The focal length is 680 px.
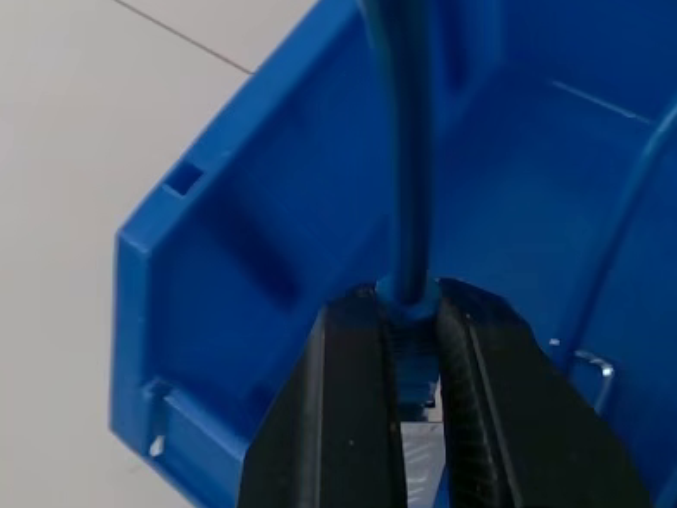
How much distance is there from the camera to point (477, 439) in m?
0.07

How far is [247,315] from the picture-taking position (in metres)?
0.18

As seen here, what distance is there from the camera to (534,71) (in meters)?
0.23

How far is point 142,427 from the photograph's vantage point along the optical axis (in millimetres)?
165

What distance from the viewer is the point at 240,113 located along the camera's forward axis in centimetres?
15.5

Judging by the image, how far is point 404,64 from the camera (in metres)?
0.06

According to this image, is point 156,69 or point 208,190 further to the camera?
point 156,69

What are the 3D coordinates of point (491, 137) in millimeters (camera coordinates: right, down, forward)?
(52, -39, 230)

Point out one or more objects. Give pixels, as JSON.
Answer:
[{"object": "blue cable", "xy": [410, 87]}]

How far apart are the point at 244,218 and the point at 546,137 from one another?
0.11 metres

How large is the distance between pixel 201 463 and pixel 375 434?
11.0 centimetres

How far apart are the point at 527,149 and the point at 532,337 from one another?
159 mm

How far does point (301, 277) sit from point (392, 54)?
0.448ft

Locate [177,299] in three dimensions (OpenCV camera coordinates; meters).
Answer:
(-0.037, 0.010, 0.156)

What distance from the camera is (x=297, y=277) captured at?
0.19 meters

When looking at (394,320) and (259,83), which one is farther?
(259,83)

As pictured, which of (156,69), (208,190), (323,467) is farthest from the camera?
(156,69)

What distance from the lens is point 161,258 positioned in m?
0.15
